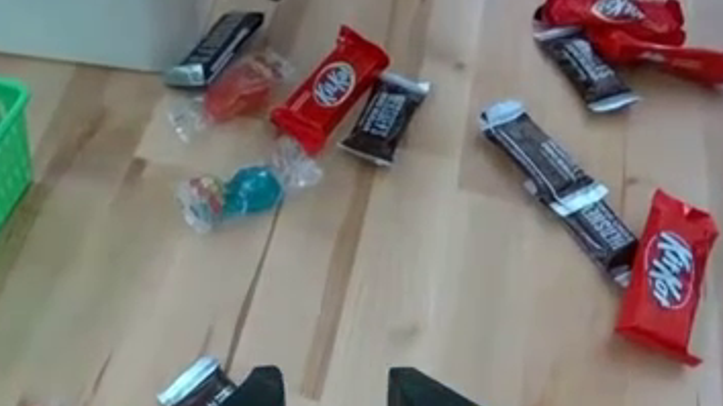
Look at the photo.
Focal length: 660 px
<question>Which way, right or left, should you tell someone standing in front of the camera and facing it to turn so the red wrapper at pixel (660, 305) is straight ahead?</question>
<answer>left</answer>
<question>If a hook dragged the red wrapper horizontally until it reached the nearer side edge of the picture, would it move left or right?</question>
<answer>right</answer>
<question>Where would the red candy bar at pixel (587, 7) land, top or bottom, once the image is given a quarter-turn counterclockwise?</question>
<answer>top</answer>
<question>If this photo were printed on thin paper and viewed from the printed side, on which side would the red candy bar be: right or left?</question>
<answer>right</answer>
